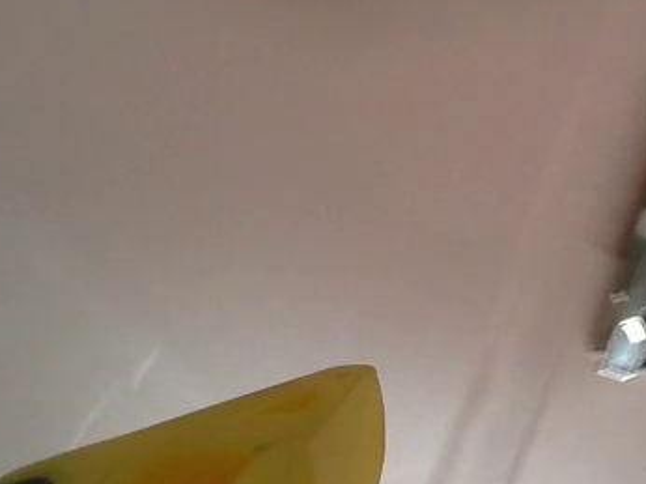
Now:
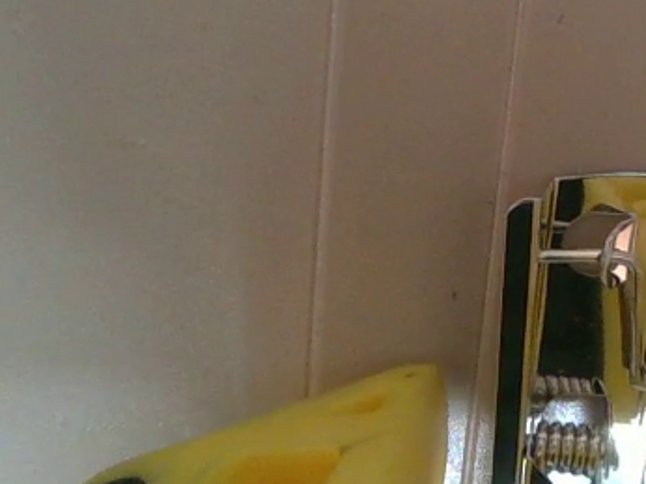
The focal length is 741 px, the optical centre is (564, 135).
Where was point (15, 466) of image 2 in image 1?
[517, 108]
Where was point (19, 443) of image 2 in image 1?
[524, 97]
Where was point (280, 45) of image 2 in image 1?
out of view
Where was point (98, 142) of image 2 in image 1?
out of view
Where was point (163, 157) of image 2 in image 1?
out of view
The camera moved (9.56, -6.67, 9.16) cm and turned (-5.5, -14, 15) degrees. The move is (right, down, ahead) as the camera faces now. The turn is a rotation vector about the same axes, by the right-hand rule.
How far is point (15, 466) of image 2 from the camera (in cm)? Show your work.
In image 1: (517, 108)
Lens distortion: too large to triangulate
Estimated depth ≈ 8.9 cm
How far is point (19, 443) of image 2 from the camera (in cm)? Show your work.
In image 1: (524, 97)
Lens distortion: too large to triangulate
Estimated depth ≈ 8.8 cm
